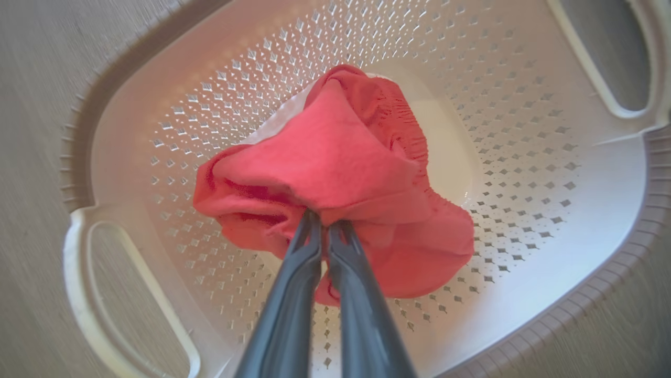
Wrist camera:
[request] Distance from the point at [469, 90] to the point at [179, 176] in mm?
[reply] ~243 millimeters
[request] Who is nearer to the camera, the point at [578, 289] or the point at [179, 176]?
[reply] The point at [578, 289]
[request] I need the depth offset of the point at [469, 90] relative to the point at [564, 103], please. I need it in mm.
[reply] ~53 millimeters
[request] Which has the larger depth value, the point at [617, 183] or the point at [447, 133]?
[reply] The point at [447, 133]
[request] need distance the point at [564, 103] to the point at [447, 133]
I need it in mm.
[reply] ~107 millimeters
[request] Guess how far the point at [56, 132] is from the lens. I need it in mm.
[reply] ~299 millimeters
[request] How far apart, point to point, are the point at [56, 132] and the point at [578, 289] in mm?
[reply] ~518 millimeters
